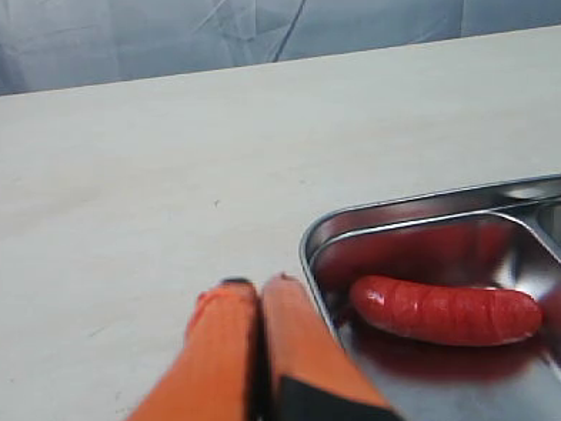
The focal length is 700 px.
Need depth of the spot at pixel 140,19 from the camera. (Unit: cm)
71.1
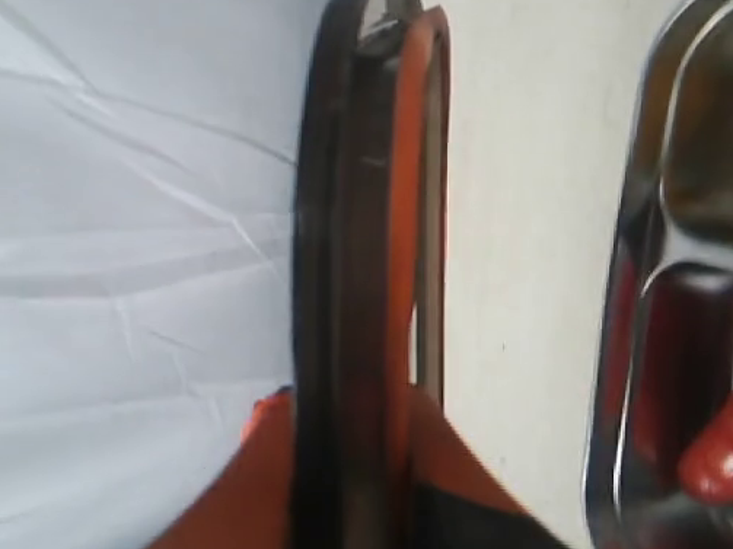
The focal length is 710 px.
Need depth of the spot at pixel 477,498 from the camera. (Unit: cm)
8.3
